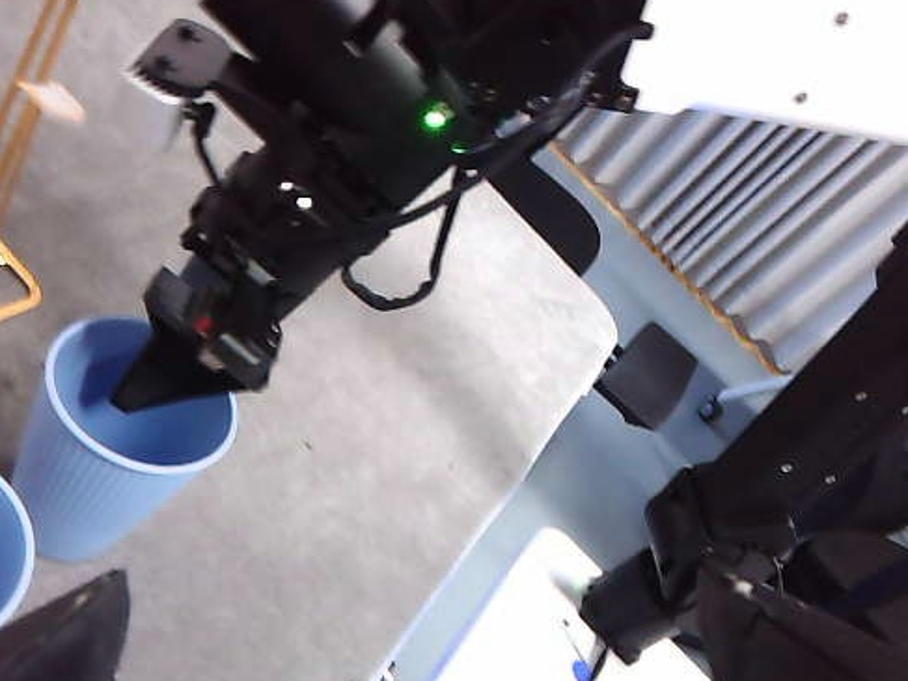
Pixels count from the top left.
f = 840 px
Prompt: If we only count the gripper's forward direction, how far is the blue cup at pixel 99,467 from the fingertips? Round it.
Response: About 20 cm.

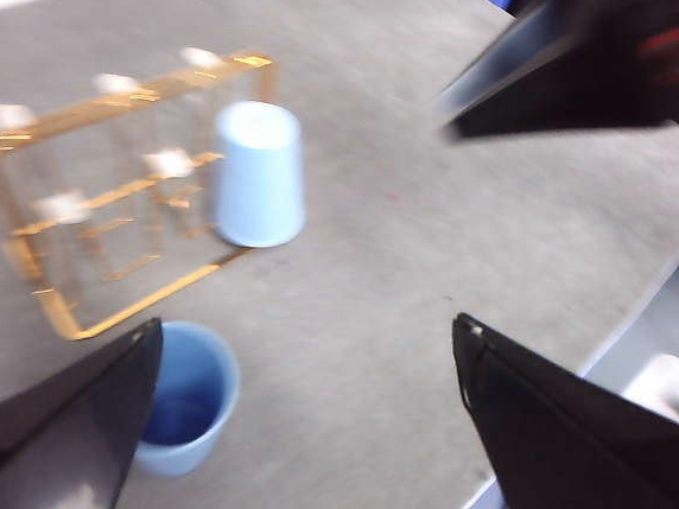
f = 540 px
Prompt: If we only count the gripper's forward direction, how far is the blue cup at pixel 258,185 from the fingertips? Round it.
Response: About 32 cm.

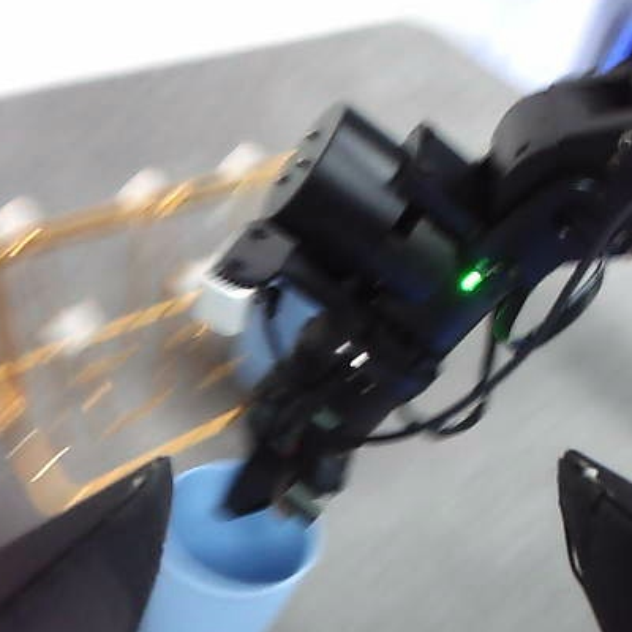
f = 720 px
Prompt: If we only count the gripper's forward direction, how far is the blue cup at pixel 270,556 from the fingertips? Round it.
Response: About 21 cm.

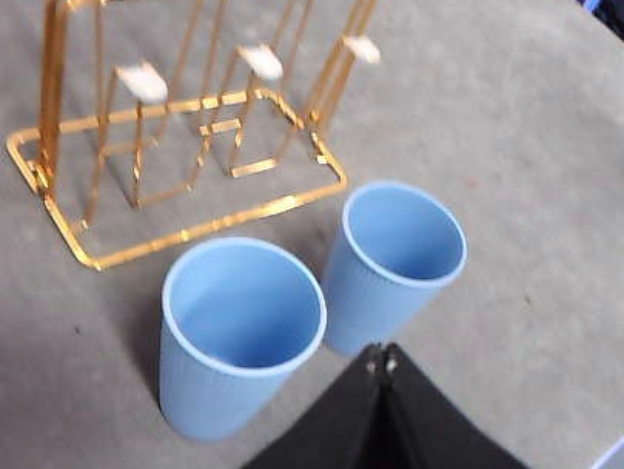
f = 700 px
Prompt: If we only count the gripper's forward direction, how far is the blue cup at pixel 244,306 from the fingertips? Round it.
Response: About 25 cm.

